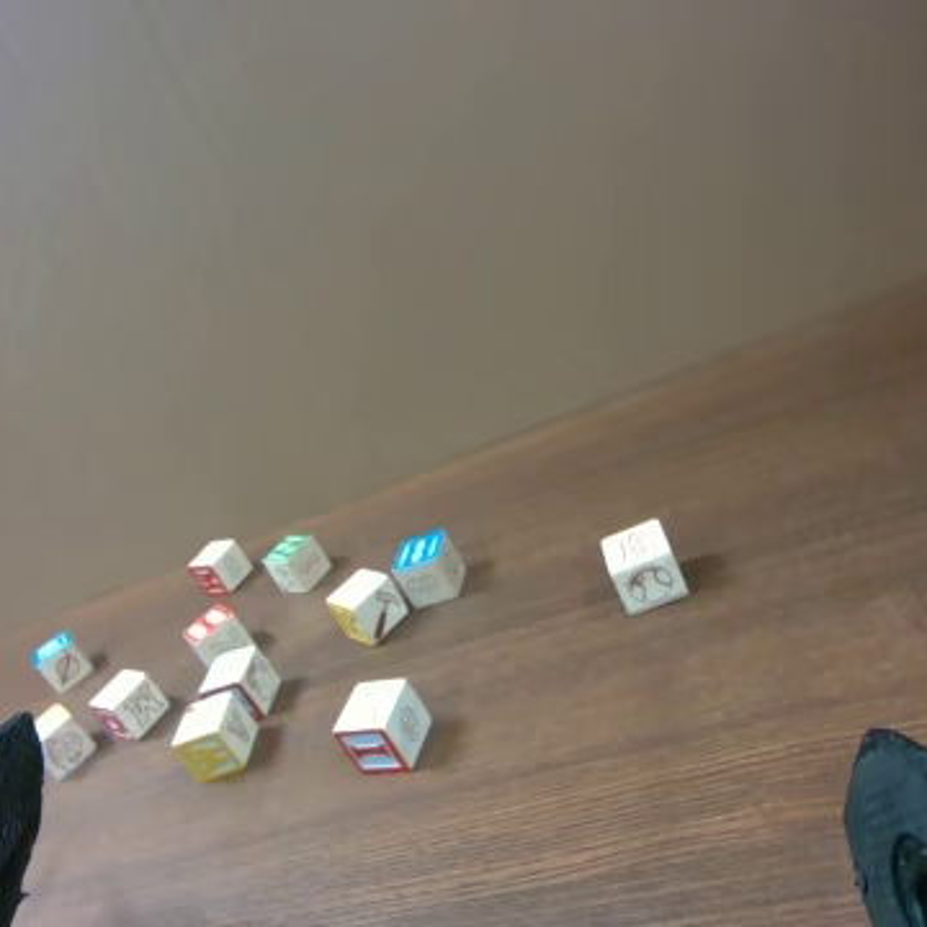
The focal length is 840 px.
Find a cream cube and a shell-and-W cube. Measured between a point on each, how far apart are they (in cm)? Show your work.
Cream cube: at (382, 730), depth ≈ 36.5 cm
Shell-and-W cube: at (428, 567), depth ≈ 47.4 cm
Gap in the image plane ≈ 6.0 cm
Depth gap = 47.4 − 36.5 = 10.9 cm
Straight-line distance = √(gap in the image plane² + depth gap²) = √(6.0² + 10.9²) = 12.4 cm
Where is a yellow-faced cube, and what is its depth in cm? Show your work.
Pixel: (215, 735)
Opposite edges: (178, 755), (250, 720)
Apparent size = √((250 − 178)² + (755 − 720)²) = 80 px
True size ≈ 3.9 cm
Distance from the camera = focal length × true size ÷ apparent size = 840 × 3.9 ÷ 80 = 41.0 cm
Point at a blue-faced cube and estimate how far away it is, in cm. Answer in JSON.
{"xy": [60, 660], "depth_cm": 61.6}
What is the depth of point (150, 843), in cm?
41.8
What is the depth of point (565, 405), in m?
0.629
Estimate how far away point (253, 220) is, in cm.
59.1
